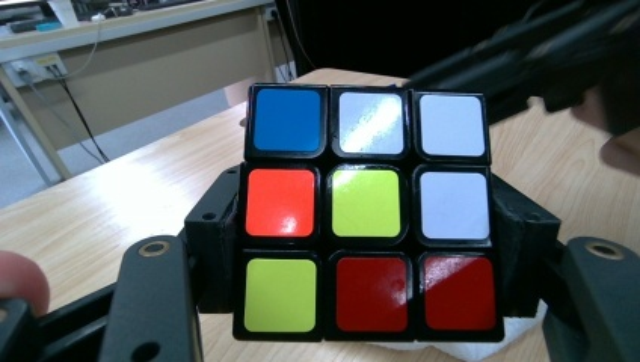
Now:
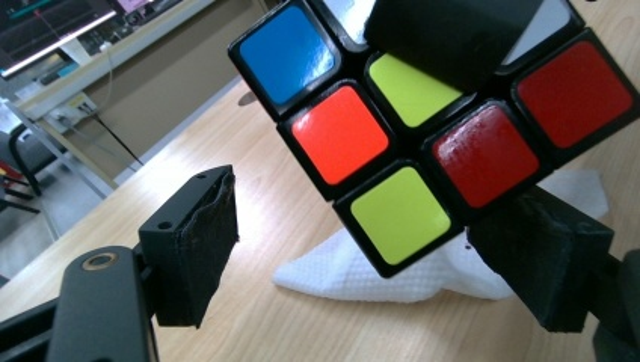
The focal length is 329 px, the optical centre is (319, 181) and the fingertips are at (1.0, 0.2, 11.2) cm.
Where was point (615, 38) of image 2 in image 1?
[571, 173]
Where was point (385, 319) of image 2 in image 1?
[359, 355]
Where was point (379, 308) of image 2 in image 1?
[367, 349]
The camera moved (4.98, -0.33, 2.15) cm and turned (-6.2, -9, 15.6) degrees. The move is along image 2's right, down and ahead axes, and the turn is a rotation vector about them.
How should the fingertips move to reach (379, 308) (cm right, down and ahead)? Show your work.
In image 1: (367, 349)
Lens distortion: small
Corrected for the turn = (367, 349) rotated by (6.2, 9, -15.6) degrees = (457, 287)
Shift in x = 457 - 379 = 78 px
Pixels from centre = 457 - 319 = 138 px
Depth = (focal length * move right - pixels from centre * move ahead) / shift = (329 * 4.98 - 138 * 2.15) / 78 = (1638.42 - 296.7) / 78 = 1341.72 / 78 = 17.2 cm
Right of the camera = (x - centre x) * depth / focal length = (379 - 319) * 17.2 / 329 = 3.1 cm
Down from the camera = (y - centre y) * depth / focal length = (308 - 181) * 17.2 / 329 = 6.6 cm
Offset = (right, down, depth) - fingertips = (3.1, 6.6, 17.2) - (1.0, 0.2, 11.2) = (2.1, 6.4, 6.0) cm
Is that point where the fingertips would close? no
